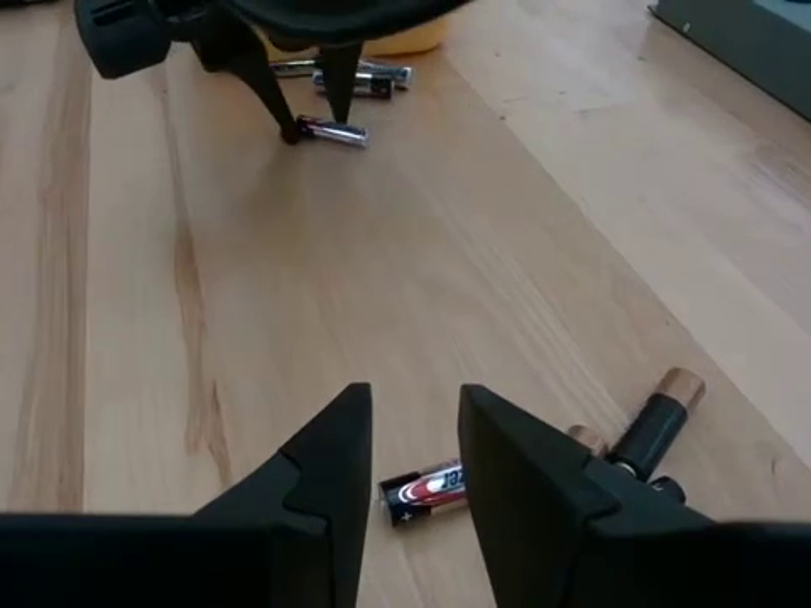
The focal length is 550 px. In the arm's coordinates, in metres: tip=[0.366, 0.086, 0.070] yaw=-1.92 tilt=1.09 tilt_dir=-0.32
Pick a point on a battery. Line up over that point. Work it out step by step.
Battery: pixel (421, 492)
Spot straight below the gripper: (415, 537)
Gap right in the picture ≈ 0.003 m
Gap up in the picture ≈ 0.011 m
Picture right, in the arm's axes = (cos(yaw), sin(yaw)) = (cos(-1.92), sin(-1.92)) = (-0.342, -0.940)
Picture up, in the arm's axes = (-sin(yaw), cos(yaw)) = (0.940, -0.342)
Move = gap right × picture right + gap up × picture up = 0.003 × (-0.342, -0.940) + 0.011 × (0.940, -0.342) = (0.009, -0.007) m
New position = tip + move = (0.366, 0.086) + (0.009, -0.007) = (0.375, 0.079) m
Distance to move = √(0.009² + (-0.007)²) = 0.011 m
Lined up already (within 0.02 m)? 0.011 < 0.02, so yes
